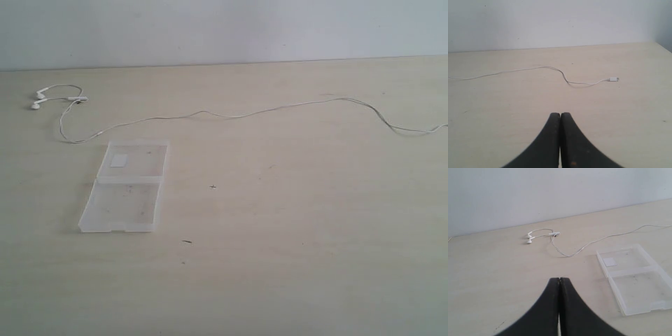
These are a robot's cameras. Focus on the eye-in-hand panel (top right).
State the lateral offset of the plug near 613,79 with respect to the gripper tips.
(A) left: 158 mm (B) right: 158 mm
B
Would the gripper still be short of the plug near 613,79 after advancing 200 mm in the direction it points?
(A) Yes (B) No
A
